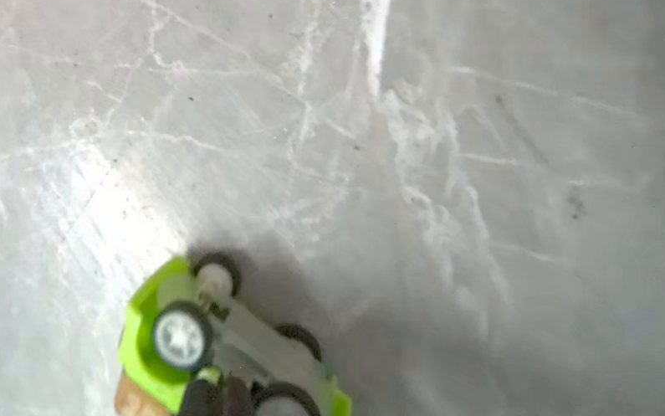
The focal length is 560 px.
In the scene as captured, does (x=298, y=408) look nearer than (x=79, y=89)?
Yes

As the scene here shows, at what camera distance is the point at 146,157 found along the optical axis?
13.3 centimetres

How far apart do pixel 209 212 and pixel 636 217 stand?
0.088 meters

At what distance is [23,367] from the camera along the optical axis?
0.460ft

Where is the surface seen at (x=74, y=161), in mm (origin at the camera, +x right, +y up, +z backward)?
(-65, 10, -134)

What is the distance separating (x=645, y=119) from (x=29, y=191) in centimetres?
14.0

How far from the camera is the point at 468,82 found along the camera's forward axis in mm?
127

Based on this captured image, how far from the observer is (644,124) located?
12.7 centimetres

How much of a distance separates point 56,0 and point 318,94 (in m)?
0.072

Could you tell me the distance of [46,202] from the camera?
0.136 metres

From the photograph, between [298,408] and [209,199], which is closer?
[298,408]

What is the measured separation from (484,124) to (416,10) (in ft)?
0.089

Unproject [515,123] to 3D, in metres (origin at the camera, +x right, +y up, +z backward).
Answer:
(0.037, 0.018, -0.128)

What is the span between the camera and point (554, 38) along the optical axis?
12.6 centimetres

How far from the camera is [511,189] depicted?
129 mm

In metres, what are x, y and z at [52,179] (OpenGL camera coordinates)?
(-0.071, 0.006, -0.135)

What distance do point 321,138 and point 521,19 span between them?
4.8 cm

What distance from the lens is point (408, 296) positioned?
13.3 centimetres

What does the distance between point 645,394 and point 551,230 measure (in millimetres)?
32

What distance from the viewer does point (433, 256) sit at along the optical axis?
13.2 centimetres
